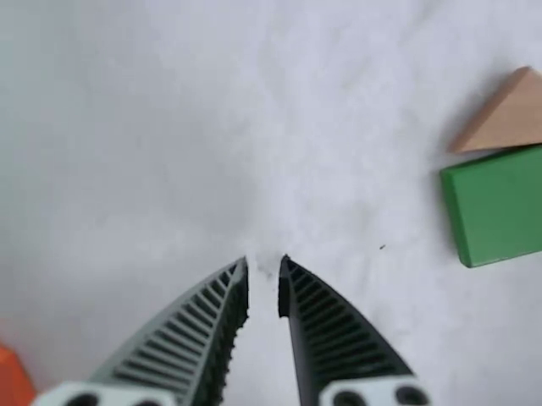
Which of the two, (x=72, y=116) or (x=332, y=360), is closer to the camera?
(x=332, y=360)

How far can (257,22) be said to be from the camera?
0.407 ft

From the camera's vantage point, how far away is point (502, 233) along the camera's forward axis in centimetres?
12.3

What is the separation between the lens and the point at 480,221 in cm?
12.3

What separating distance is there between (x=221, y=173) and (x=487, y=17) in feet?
0.32

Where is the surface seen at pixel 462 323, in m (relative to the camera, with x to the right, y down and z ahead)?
(0.070, 0.044, 0.141)

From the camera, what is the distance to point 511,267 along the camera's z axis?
135 millimetres

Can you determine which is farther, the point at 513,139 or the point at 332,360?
the point at 513,139

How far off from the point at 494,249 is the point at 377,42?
0.251 ft

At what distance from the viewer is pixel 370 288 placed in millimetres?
140

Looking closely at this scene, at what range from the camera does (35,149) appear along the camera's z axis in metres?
0.14

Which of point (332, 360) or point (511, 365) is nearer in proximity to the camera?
point (332, 360)

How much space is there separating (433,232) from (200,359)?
0.299 ft

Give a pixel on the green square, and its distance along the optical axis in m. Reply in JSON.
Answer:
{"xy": [495, 207], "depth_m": 0.122}

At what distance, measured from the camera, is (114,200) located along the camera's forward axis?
0.14 metres

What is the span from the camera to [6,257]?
147mm

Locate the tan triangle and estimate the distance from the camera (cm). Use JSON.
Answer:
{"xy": [504, 118], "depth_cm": 11.7}

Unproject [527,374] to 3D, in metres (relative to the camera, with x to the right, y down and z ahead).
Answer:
(0.096, 0.064, 0.143)

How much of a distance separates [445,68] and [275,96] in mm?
55
